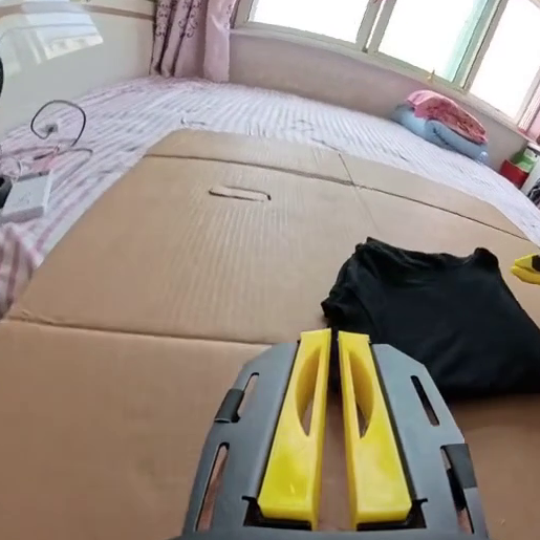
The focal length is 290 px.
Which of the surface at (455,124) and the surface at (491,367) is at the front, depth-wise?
The surface at (491,367)
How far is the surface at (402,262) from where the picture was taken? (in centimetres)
39.2cm
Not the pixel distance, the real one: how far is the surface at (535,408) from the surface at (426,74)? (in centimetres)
277.0cm
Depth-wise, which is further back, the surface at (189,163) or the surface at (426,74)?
The surface at (426,74)
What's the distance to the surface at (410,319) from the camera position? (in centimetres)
32.7cm
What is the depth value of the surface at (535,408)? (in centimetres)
24.8cm
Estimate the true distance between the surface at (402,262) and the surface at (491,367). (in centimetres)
18.9cm
